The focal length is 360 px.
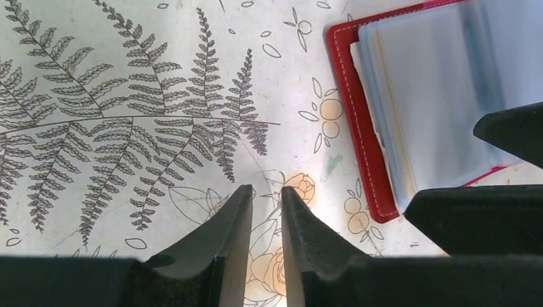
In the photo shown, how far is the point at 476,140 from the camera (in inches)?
7.76

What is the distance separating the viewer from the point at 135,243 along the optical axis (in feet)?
0.511

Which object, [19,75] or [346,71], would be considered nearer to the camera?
[19,75]

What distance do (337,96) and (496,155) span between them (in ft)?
0.332

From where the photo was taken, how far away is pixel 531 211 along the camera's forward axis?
98 mm

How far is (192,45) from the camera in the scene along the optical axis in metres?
0.157

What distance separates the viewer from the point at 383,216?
18.9 cm

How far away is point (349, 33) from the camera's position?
0.175 meters

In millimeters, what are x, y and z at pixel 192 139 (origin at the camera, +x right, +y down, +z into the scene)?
(-35, -6, 160)

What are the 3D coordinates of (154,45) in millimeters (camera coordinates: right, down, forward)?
(-50, -47, 152)

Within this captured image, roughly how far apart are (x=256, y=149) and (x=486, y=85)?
136 mm

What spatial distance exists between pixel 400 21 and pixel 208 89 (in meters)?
0.101

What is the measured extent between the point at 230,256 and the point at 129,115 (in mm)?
91

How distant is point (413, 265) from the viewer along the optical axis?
0.034 m

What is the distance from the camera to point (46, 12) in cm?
13.9

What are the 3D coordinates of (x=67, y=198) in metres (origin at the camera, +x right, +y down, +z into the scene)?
(-0.084, 0.019, 0.147)

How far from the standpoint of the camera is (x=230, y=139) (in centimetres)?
16.5

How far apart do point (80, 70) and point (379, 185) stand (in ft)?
0.487

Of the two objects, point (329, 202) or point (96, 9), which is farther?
point (329, 202)

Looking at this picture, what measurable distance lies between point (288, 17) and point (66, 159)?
0.381 ft

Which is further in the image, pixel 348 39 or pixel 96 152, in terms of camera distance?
pixel 348 39
